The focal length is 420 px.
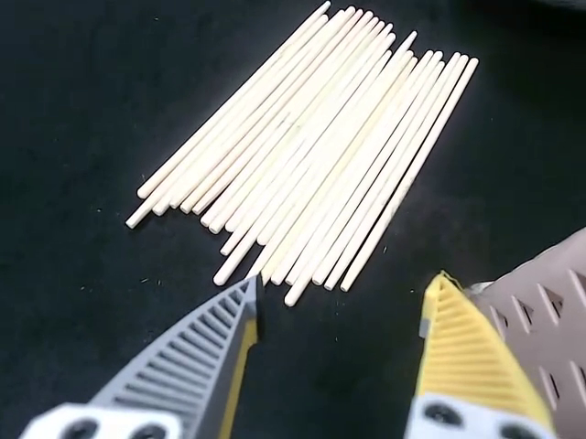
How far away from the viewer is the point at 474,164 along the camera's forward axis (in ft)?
0.796

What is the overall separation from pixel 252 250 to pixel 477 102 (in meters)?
0.174

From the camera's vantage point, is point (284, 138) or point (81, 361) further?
point (284, 138)

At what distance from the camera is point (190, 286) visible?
194 mm

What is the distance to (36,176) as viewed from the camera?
0.210 meters

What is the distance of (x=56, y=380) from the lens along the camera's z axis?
0.172 metres

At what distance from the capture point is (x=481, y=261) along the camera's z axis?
0.217 meters

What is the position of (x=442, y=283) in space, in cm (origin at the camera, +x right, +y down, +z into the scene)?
(5.0, 2.2, 13.0)

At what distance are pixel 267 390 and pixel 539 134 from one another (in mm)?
222

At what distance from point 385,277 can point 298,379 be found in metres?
0.065

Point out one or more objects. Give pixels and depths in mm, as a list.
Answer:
- chopsticks [311, 155]: 230 mm

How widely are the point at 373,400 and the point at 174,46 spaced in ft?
0.743

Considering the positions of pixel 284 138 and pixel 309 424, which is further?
pixel 284 138

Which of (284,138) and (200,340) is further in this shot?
(284,138)

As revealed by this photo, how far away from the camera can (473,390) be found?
0.086m

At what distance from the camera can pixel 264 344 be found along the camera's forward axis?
7.36 inches

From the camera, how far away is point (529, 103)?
0.883ft

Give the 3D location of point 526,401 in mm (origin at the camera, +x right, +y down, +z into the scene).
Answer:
(48, 36, 81)
